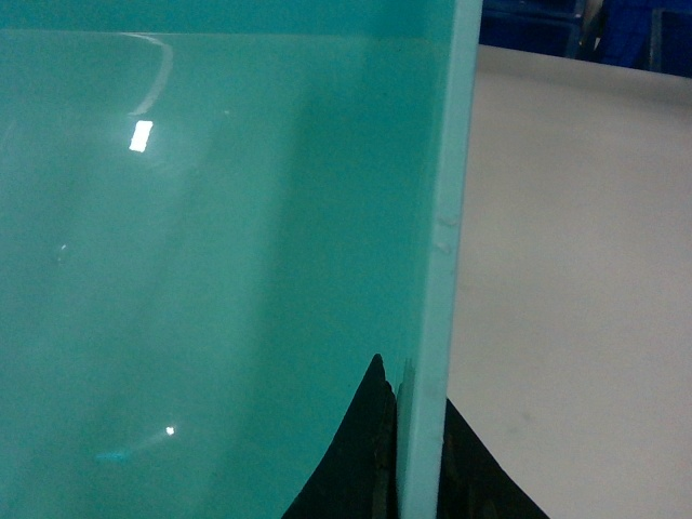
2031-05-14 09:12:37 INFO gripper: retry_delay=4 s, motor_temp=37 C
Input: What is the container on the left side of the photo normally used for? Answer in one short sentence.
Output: It is normally used for holding, storing or carrying items.
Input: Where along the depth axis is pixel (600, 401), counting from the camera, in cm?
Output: 25.1
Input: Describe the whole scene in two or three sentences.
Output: A smooth teal container fills the left side of the photo, with bright light reflections on its inside. Two dark pointed gripper fingers come up from the bottom edge, on either side of the container's rim. A plain pale surface lies to the right, with dark blue objects beyond it in the top right corner.
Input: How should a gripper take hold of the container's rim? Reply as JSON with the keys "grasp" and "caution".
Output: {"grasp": "Close one finger on each side of the rim", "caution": "Grip firmly but gently so the wall does not bend or slip"}
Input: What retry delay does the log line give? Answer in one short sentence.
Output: The retry delay is 4 s.
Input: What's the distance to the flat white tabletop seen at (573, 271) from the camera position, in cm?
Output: 28.9
